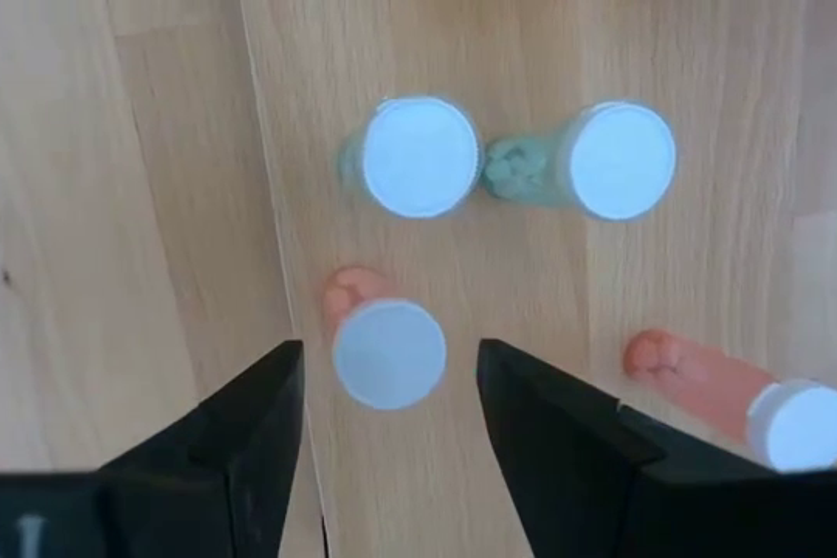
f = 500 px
Calculate the gripper-frame translation, excluding approach, that aligns the gripper with the small pink bottle at (771, 413). Answer in mm. Just the number. Count right and down as positive.
(+105, +26)
Calculate the gripper-frame translation, excluding approach, that aligns the gripper with the white cap at (388, 354). Answer in mm. Just the number. Use signs: + is right and down.
(-1, +0)
